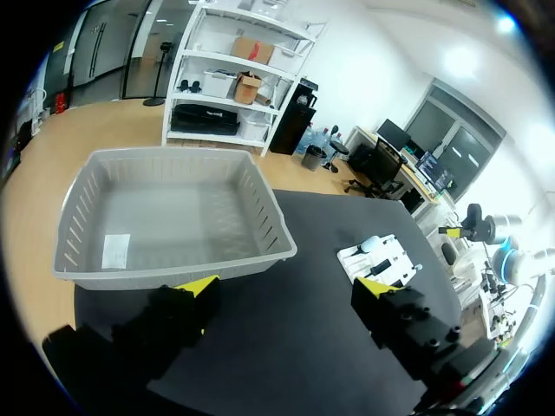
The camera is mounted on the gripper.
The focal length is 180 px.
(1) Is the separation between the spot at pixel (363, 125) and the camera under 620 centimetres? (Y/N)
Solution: Y
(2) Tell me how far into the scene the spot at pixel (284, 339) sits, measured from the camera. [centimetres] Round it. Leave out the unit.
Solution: 21
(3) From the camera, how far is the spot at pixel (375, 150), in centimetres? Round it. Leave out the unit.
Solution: 193
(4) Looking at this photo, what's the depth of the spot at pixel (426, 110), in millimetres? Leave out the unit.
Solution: 2125
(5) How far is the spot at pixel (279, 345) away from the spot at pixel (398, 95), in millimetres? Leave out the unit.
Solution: 3413
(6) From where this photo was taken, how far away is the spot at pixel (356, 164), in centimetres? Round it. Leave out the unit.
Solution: 300
